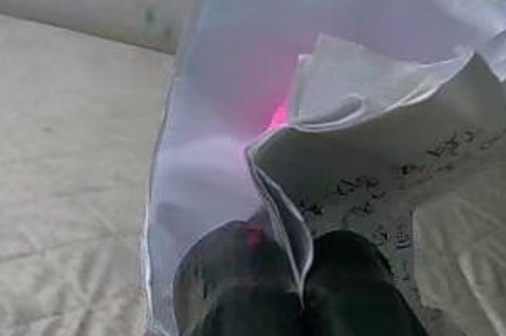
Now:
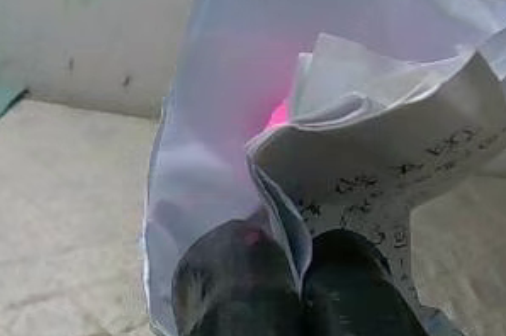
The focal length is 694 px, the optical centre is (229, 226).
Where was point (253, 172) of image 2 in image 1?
moved
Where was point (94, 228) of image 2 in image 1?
out of view
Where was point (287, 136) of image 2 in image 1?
moved
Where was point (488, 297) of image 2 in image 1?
hidden
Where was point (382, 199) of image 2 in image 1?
on the gripper
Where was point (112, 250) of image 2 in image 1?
out of view
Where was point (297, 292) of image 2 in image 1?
on the gripper
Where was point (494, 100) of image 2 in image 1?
on the gripper
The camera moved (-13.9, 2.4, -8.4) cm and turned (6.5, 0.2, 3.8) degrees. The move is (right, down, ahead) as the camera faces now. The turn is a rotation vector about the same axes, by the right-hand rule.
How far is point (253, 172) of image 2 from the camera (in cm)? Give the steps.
Same point in image 1: it moved, so can't triangulate
Depth by eye ≈ 9.8 cm
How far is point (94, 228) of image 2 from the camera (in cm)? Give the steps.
Same point in image 1: out of view, so can't triangulate
Depth by eye ≈ 93.5 cm
